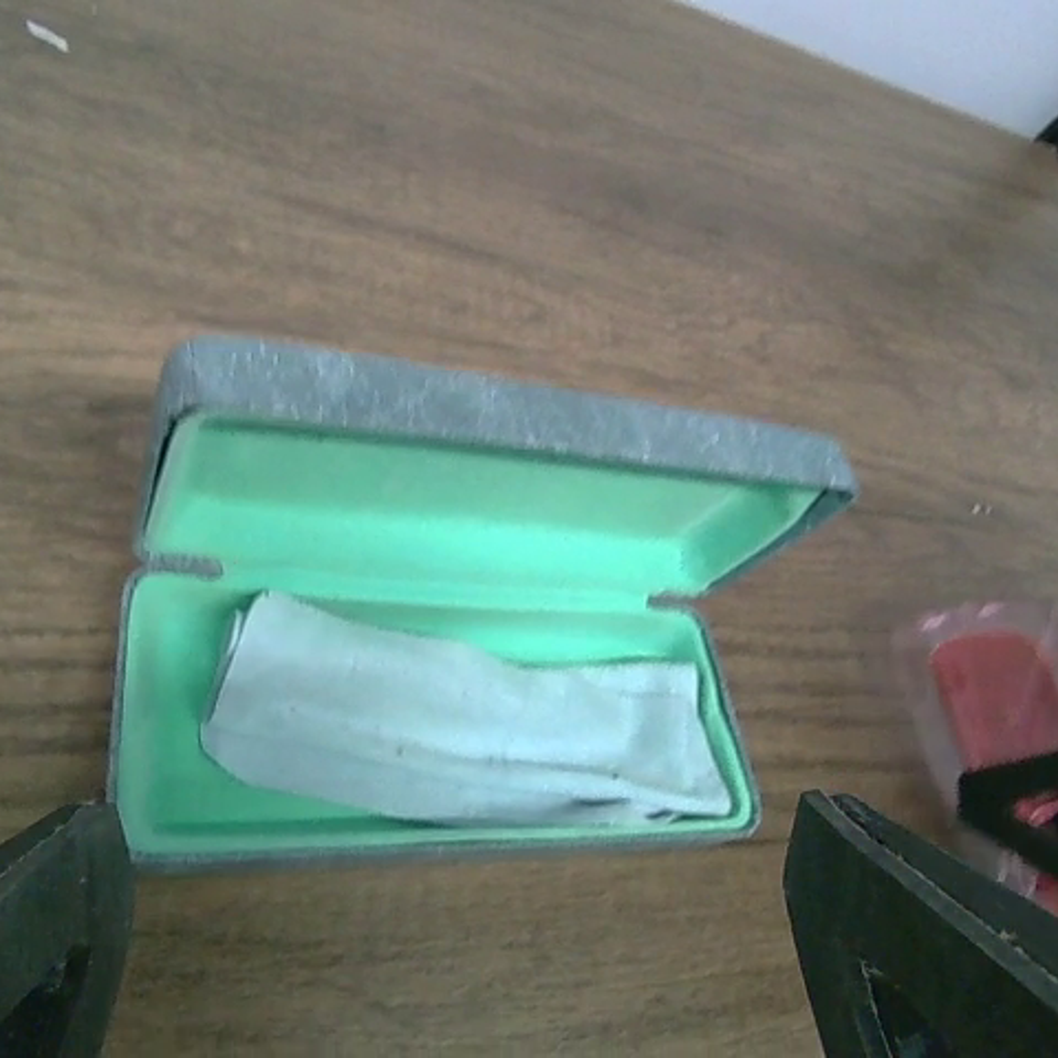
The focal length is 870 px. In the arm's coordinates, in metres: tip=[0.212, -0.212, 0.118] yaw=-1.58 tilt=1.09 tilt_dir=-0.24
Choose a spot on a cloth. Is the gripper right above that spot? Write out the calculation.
Cloth: pixel (397, 726)
Going straight down, the gripper lands at: (255, 980)
Error right in the picture ~ 0.024 m
Error up in the picture ~ 0.055 m
Picture right, in the arm's axes = (cos(yaw), sin(yaw)) = (cos(-1.58), sin(-1.58)) = (-0.009, -1.000)
Picture up, in the arm's axes = (-sin(yaw), cos(yaw)) = (1.000, -0.009)
Move = error right * picture right + error up * picture up = 0.024 * (-0.009, -1.000) + 0.055 * (1.000, -0.009) = (0.055, -0.024) m
New position = tip + move = (0.212, -0.212) + (0.055, -0.024) = (0.267, -0.236) m
Length of the move = sqrt(0.055**2 + (-0.024)**2) = 0.060 m
Lined up (within 0.02 m)? 0.060 >= 0.02, so no
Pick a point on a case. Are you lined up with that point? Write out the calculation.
Case: pixel (530, 523)
Going straight down, the gripper lands at: (255, 980)
Error right in the picture ~ 0.051 m
Error up in the picture ~ 0.105 m
Picture right, in the arm's axes = (cos(yaw), sin(yaw)) = (cos(-1.58), sin(-1.58)) = (-0.009, -1.000)
Picture up, in the arm's axes = (-sin(yaw), cos(yaw)) = (1.000, -0.009)
Move = error right * picture right + error up * picture up = 0.051 * (-0.009, -1.000) + 0.105 * (1.000, -0.009) = (0.105, -0.052) m
New position = tip + move = (0.212, -0.212) + (0.105, -0.052) = (0.317, -0.264) m
Length of the move = sqrt(0.105**2 + (-0.052)**2) = 0.117 m
Lined up (within 0.02 m)? 0.117 >= 0.02, so no
